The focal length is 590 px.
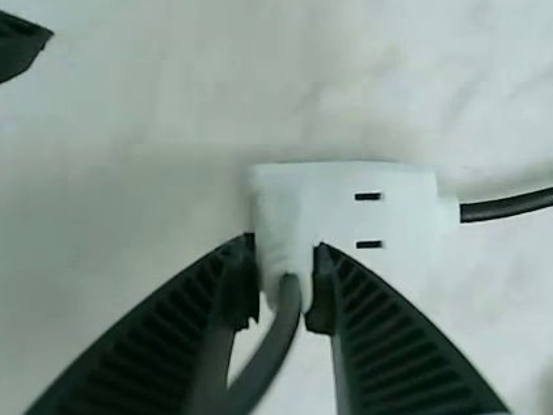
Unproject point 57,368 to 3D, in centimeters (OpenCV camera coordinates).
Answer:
(-5.7, 4.2, 16.2)

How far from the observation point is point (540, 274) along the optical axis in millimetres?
162

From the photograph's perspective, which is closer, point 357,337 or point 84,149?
point 357,337

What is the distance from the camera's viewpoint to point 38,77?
15.7 centimetres

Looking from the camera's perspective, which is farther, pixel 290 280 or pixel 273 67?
pixel 273 67

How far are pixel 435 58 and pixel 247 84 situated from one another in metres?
0.05

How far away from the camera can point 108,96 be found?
158 millimetres

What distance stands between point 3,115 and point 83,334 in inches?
2.39

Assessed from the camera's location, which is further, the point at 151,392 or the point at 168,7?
the point at 168,7

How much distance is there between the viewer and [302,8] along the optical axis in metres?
0.16

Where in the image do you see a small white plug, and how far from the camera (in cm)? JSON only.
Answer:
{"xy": [275, 245], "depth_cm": 14.1}

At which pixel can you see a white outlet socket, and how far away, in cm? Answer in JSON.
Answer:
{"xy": [351, 215], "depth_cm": 15.0}

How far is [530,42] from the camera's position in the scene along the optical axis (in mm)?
158

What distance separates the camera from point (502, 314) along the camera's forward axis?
163 mm

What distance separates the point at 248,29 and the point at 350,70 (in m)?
0.03

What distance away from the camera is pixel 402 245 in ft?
0.50

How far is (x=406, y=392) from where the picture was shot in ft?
0.29

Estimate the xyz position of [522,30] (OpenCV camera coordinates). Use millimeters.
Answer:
(68, -49, 158)

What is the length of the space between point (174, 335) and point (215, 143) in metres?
0.07
